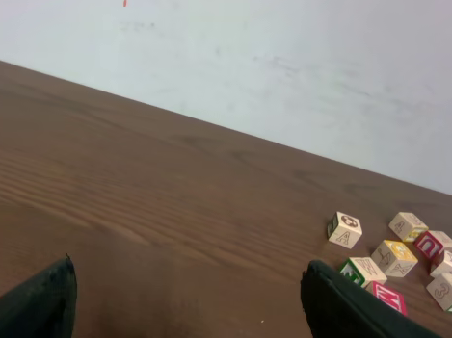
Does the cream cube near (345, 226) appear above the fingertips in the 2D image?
yes
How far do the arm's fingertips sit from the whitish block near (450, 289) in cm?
39.2 cm
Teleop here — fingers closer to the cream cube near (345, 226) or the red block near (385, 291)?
the red block
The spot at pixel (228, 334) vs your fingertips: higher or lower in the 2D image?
lower
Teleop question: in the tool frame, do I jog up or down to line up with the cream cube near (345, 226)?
down
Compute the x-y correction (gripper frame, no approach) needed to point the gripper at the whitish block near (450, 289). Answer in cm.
28.7 cm to the right, 20.1 cm down
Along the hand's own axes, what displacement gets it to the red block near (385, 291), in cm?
19.2 cm to the right, 17.2 cm down, 14.8 cm forward
